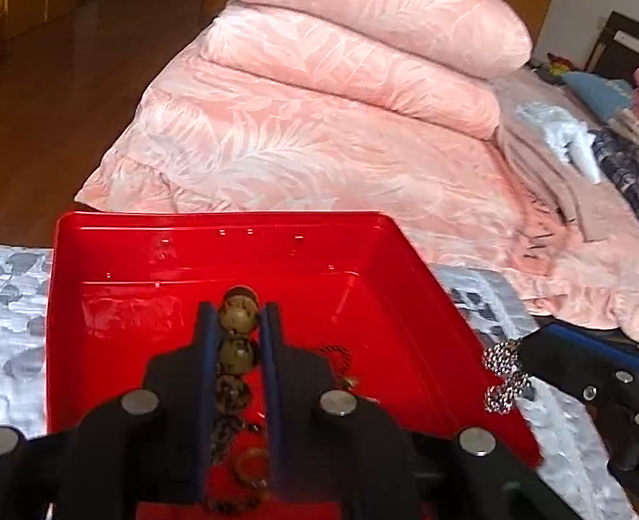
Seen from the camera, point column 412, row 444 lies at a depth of 0.074 metres.
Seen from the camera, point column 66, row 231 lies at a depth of 0.251 metres.
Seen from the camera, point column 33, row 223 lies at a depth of 0.961 metres.
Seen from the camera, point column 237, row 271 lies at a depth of 0.342 metres.
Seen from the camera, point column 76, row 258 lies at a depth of 0.271 metres.
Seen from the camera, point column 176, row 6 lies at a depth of 2.840 metres.
